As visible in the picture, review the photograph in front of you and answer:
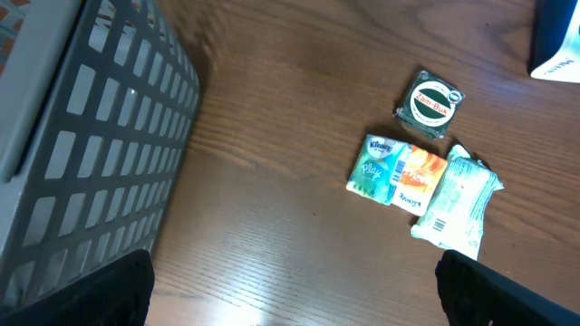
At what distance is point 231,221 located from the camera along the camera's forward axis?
381 mm

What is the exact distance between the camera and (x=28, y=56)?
129 millimetres

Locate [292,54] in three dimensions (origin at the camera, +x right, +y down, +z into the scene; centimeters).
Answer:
(-0.1, -14.4, 38.8)

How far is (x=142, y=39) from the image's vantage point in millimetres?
203

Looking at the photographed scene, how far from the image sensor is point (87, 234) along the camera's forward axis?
7.90 inches

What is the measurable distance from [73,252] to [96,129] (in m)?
0.083

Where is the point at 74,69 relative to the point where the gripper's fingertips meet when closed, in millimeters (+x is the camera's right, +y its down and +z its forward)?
(-108, -81, 51)

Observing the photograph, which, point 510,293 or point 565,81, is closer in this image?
point 510,293

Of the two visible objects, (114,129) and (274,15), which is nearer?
(114,129)

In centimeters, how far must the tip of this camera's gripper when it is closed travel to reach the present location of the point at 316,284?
30.8

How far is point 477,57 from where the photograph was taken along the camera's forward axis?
384 millimetres

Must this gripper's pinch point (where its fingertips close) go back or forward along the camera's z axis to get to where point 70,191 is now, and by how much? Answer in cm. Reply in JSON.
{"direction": "forward", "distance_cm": 7.4}

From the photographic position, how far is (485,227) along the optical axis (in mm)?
375

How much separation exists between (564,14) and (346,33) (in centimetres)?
25.1

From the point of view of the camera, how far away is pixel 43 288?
17.0 cm

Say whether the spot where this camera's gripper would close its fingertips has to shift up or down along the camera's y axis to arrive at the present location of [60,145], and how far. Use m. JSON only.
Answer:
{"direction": "up", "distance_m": 0.043}

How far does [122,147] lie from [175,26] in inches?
9.72

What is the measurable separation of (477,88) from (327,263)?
30.1 centimetres

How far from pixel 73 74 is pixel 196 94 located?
0.212 metres

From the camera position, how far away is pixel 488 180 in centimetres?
34.5

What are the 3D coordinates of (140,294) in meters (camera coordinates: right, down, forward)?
(-0.048, 0.042, 0.092)

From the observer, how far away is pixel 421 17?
387 millimetres

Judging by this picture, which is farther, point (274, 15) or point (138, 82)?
point (274, 15)

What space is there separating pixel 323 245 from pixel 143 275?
1.003ft

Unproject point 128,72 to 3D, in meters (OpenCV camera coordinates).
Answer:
(-0.110, -0.061, 0.196)

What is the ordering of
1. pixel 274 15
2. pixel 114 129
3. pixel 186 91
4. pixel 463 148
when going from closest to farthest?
pixel 114 129 < pixel 186 91 < pixel 463 148 < pixel 274 15

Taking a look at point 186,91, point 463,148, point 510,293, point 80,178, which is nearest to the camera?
point 510,293
